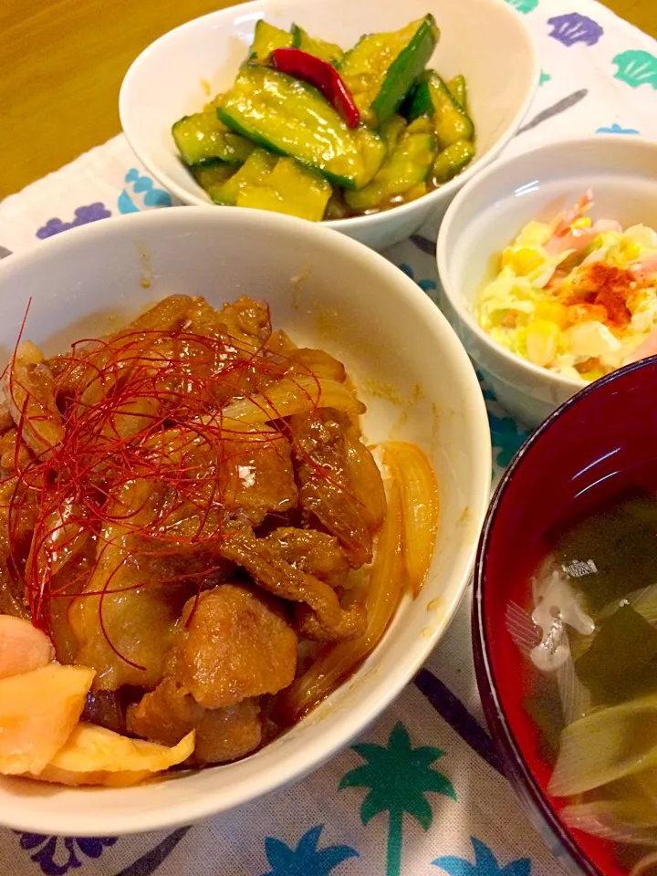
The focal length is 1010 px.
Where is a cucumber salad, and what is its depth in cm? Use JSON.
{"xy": [330, 124], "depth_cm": 32.5}
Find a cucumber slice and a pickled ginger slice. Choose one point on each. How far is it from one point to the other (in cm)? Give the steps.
Cucumber slice: pixel (299, 125), depth ≈ 32.6 cm
Pickled ginger slice: pixel (110, 757), depth ≈ 21.9 cm
Difference across the image ≈ 17.4 cm
Depth difference = 32.6 - 21.9 = 10.7 cm
Straight-line distance = √(difference across the image² + depth difference²) = √(17.4² + 10.7²) = 20.4 cm
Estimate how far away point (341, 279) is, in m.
0.276
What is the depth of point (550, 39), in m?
0.375
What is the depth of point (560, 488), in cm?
23.8
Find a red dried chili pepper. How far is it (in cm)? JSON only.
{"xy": [318, 79], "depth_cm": 33.4}
